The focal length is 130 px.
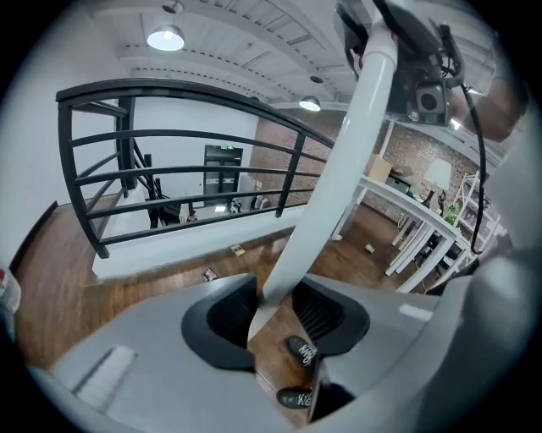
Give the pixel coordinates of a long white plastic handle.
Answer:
(340, 185)

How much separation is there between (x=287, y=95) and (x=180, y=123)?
13.836ft

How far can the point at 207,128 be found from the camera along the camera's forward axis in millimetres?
4377

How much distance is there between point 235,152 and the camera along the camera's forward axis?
6.167 m

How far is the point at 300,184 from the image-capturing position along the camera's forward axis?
4665 mm

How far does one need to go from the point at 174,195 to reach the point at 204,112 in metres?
3.721

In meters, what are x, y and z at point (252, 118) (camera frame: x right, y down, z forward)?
(-0.934, -4.566, 5.422)

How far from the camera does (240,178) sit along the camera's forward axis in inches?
287.19

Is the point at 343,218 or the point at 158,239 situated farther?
the point at 343,218

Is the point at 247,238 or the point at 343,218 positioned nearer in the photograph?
the point at 247,238

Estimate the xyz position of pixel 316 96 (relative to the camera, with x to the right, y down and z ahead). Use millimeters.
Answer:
(1552, -4022, 3420)

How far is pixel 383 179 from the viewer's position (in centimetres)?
68.7

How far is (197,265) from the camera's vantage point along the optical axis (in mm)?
733

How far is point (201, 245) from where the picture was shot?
813 millimetres

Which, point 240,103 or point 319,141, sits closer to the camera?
point 240,103

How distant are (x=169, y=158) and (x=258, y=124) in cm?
452.0

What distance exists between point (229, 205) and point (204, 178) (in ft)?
5.825

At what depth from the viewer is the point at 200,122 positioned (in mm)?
4047
